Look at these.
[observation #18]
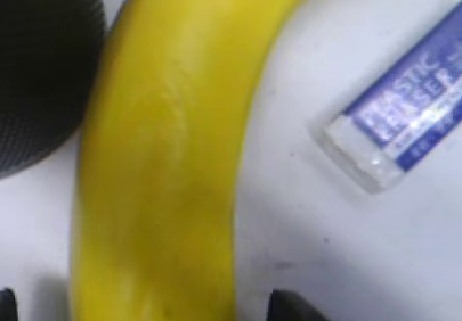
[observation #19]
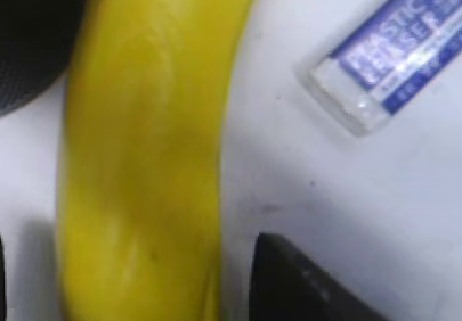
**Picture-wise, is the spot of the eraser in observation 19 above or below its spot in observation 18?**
Above.

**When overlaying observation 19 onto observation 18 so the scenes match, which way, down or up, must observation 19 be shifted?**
Down.

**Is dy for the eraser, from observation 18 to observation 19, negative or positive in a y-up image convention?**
Positive.

